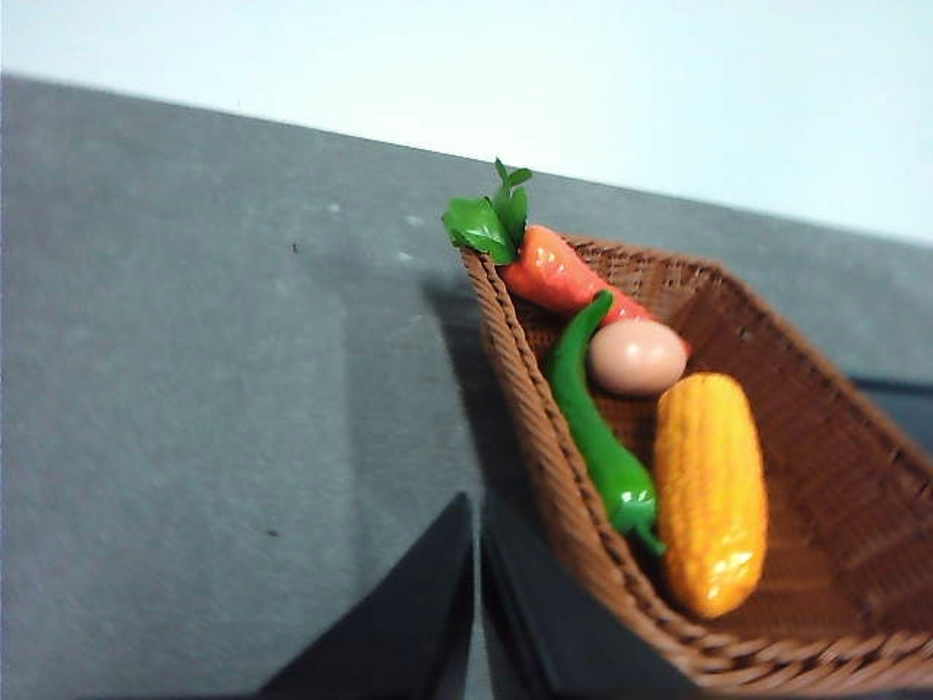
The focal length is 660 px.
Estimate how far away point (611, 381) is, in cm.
37.2
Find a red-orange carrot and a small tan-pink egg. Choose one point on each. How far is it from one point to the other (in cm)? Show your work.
Red-orange carrot: pixel (561, 273), depth ≈ 38.3 cm
Small tan-pink egg: pixel (637, 358), depth ≈ 36.7 cm
Gap across the image ≈ 6.3 cm
Depth gap = 38.3 − 36.7 = 1.6 cm
Straight-line distance = √(gap across the image² + depth gap²) = √(6.3² + 1.6²) = 6.5 cm
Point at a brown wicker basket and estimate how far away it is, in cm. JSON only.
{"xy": [831, 436], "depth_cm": 34.3}
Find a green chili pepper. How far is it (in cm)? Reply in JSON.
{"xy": [589, 423], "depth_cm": 30.0}
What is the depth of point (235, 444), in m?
0.300
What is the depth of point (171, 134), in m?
0.588
